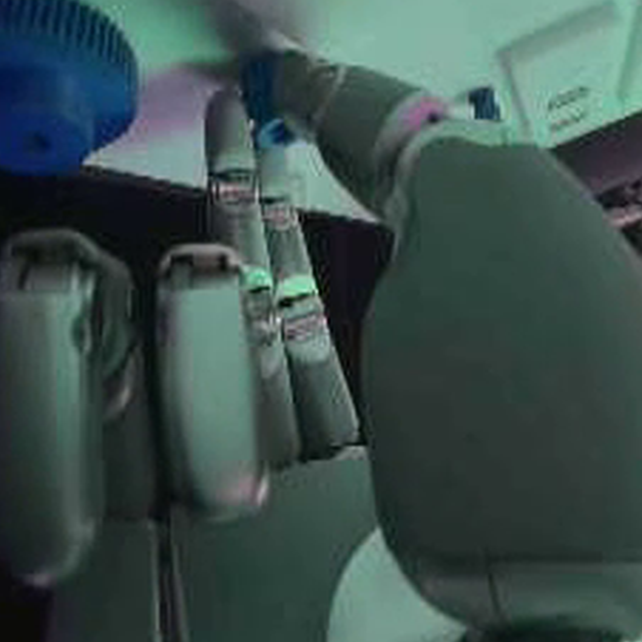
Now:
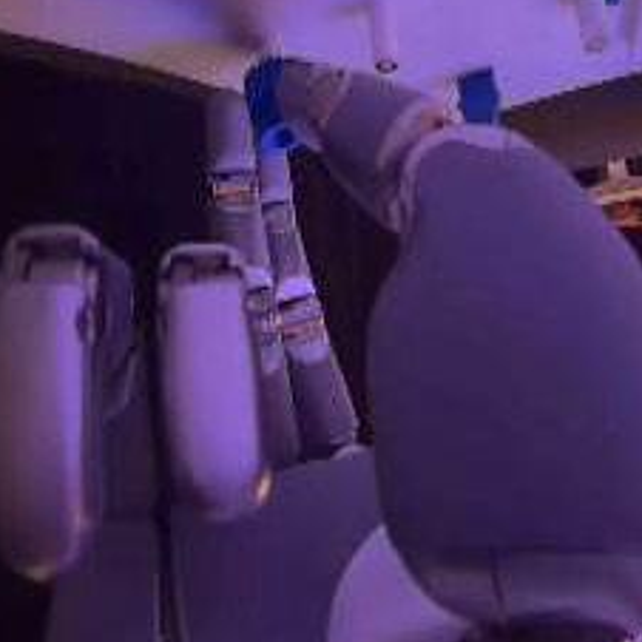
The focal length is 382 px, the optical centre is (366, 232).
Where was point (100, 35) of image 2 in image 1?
[196, 177]
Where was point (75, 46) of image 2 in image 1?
[176, 182]
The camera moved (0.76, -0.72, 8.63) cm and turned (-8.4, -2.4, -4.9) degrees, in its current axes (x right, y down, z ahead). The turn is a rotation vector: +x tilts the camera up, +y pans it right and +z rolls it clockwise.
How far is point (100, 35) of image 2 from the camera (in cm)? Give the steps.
In image 1: (196, 177)
Lens distortion: too large to triangulate
Estimated depth ~ 9.9 cm
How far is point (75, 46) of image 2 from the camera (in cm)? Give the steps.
In image 1: (176, 182)
Lens distortion: too large to triangulate
Estimated depth ~ 10.0 cm
